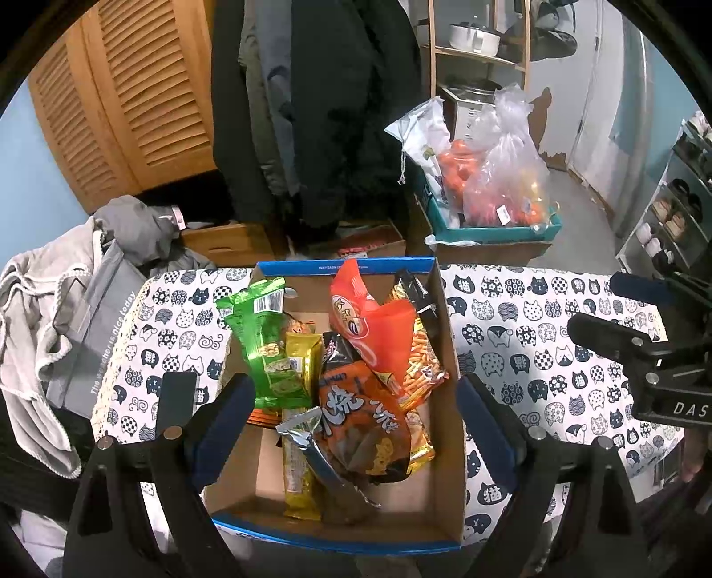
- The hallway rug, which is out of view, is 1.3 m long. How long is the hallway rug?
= The hallway rug is 1.3 m long.
- What's the distance to the long yellow packet at (x=303, y=471) from the camera position, in cm? Just the number.
= 24
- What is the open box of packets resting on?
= A table with a cat-print cloth
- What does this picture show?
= Black robotic gripper arms frame an open box of colorful snack packets on a table covered with a cat-print cloth, in a cluttered room.
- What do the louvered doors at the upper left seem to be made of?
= They seem to be made of wood.
- Measure the straight-line distance from the red bag at (x=378, y=329) to the long yellow packet at (x=303, y=471). Use cm. Just the number.
= 17
- For this image, determine the depth of the red bag at (x=378, y=329). Use cm. Just the number.
= 24
- Work out how far the dark orange pouch at (x=365, y=423) is from the camera's viewpoint. Use cm. Just the number.
= 24
